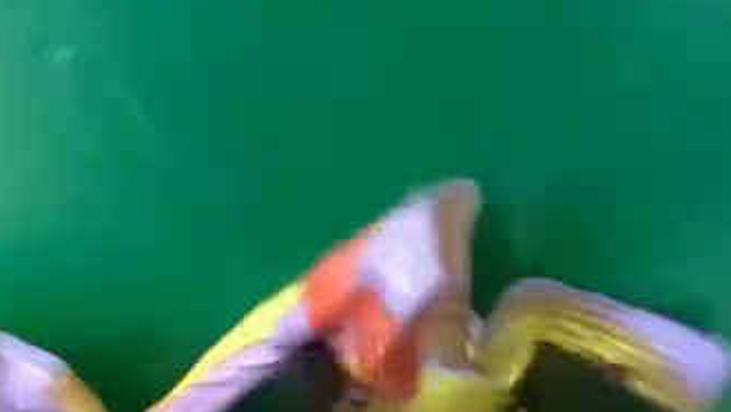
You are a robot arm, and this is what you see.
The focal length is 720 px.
### distance from the spot at (89, 382) to the spot at (49, 295) in cm?
About 1.8 centimeters

### I'm trying to tell which is farther from the camera, the spot at (5, 271) or the spot at (459, 251).
The spot at (5, 271)

### Tell me how far into the scene the spot at (608, 204) sits, measured from the camera. (Unit: cm)
About 9.9 centimeters

### From the spot at (156, 309), how far is the spot at (459, 251) in cm?
About 5.3 centimeters

